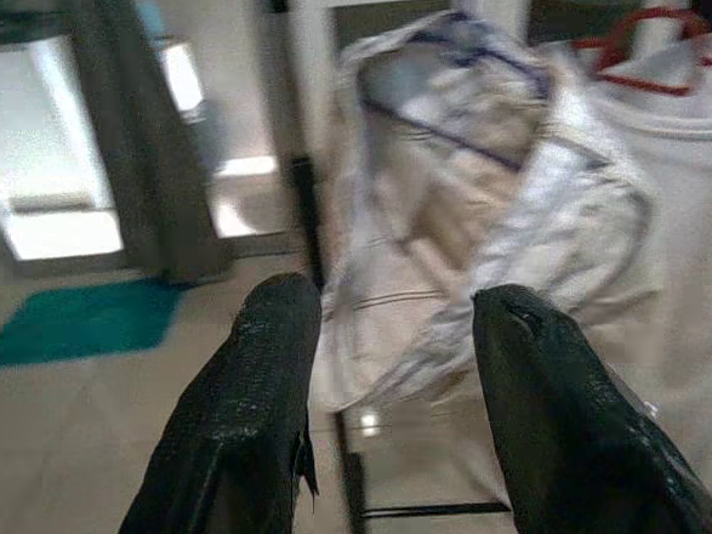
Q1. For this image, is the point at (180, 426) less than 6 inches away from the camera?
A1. Yes.

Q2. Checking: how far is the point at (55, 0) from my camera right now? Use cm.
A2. 102.3

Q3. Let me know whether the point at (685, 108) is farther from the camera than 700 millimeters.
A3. No.

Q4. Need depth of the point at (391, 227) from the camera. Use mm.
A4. 485

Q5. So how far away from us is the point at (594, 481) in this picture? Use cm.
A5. 6.1

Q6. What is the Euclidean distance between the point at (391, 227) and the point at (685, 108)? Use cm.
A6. 26.4

